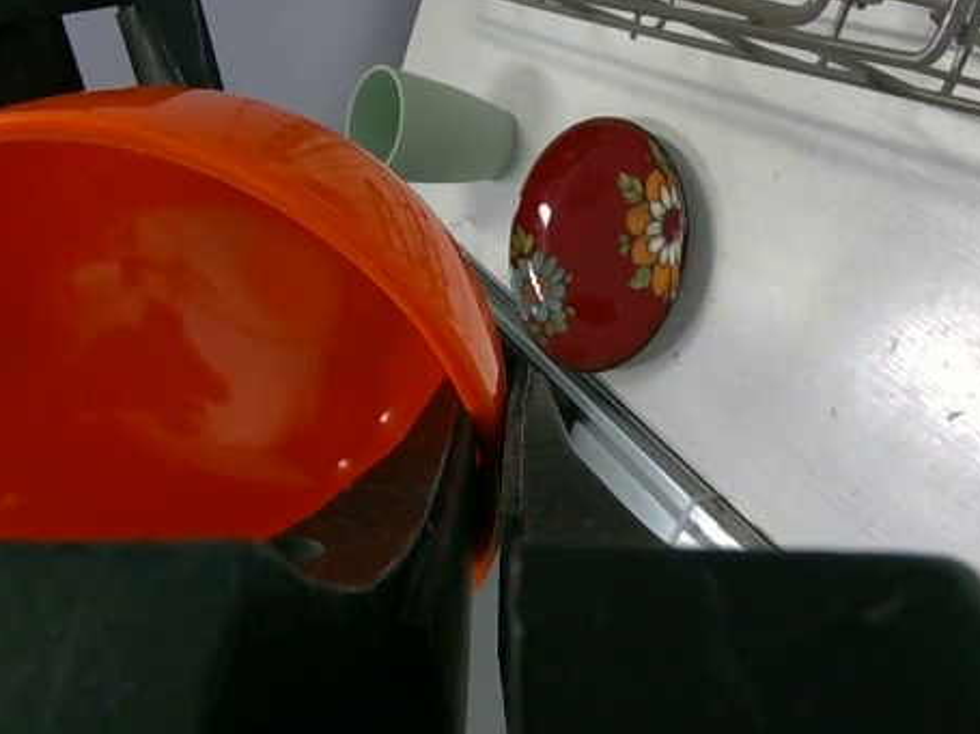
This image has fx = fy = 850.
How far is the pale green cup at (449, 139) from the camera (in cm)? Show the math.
True size ≈ 12.1 cm
Edges: (350, 107), (512, 160)
Size in the image = √((512 − 350)² + (160 − 107)²) = 170 px
Depth = focal length × true size / size in the image = 850 × 12.1 / 170 = 60.5 cm
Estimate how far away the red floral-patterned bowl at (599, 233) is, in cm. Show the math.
True size ≈ 15.5 cm
Edges: (598, 119), (598, 369)
Size in the image = 369 − 119 = 250 px
Depth = focal length × true size / size in the image = 850 × 15.5 / 250 = 52.7 cm
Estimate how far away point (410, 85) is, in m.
0.560
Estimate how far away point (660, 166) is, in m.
0.493
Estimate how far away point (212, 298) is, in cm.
17.2
